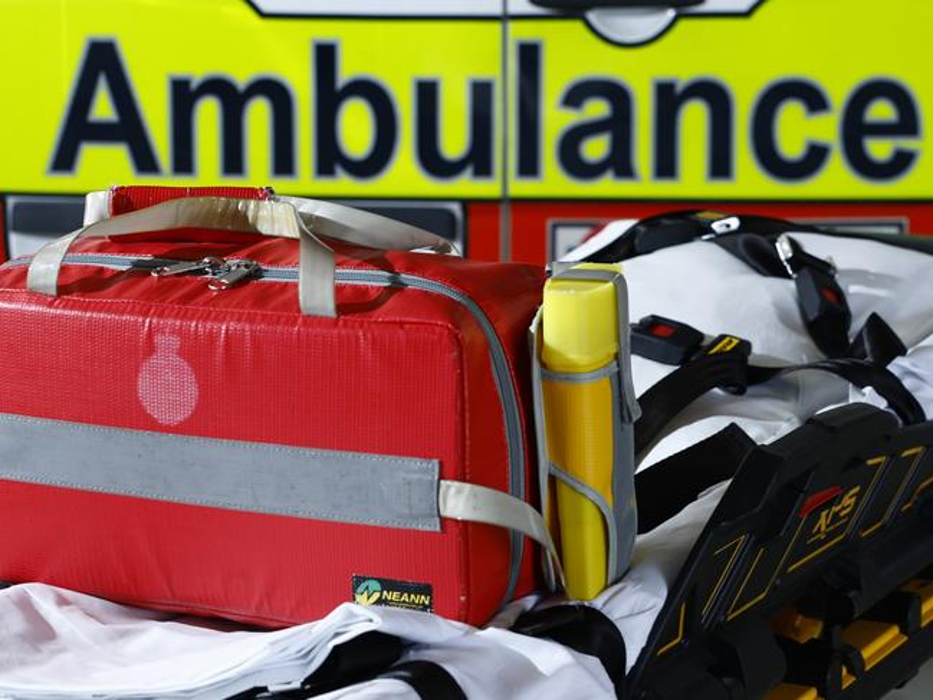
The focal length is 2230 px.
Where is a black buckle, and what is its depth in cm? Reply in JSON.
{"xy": [664, 339], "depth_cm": 204.2}
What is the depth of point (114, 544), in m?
1.640
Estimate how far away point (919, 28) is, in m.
2.694
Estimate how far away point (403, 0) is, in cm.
275.4
